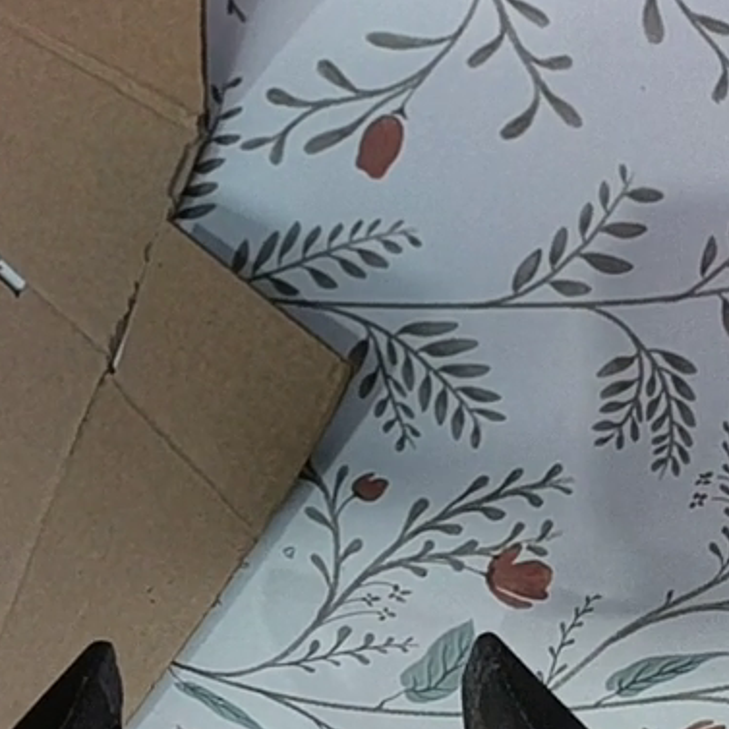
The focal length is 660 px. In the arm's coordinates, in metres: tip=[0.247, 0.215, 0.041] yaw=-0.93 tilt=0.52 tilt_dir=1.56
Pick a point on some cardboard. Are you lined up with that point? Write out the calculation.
Cardboard: pixel (20, 418)
Going straight down, the gripper lands at: (357, 584)
Error right in the picture: about -0.086 m
Error up in the picture: about 0.025 m
Picture right, in the arm's axes = (cos(yaw), sin(yaw)) = (cos(-0.93), sin(-0.93)) = (0.598, -0.802)
Picture up, in the arm's axes = (-sin(yaw), cos(yaw)) = (0.802, 0.598)
Move = error right * picture right + error up * picture up = -0.086 * (0.598, -0.802) + 0.025 * (0.802, 0.598) = (-0.031, 0.084) m
Goal = tip + move = (0.247, 0.215) + (-0.031, 0.084) = (0.216, 0.299) m
Length of the move = sqrt((-0.031)^2 + 0.084^2) = 0.090 m
Lined up (within 0.02 m)? 0.090 >= 0.02, so no
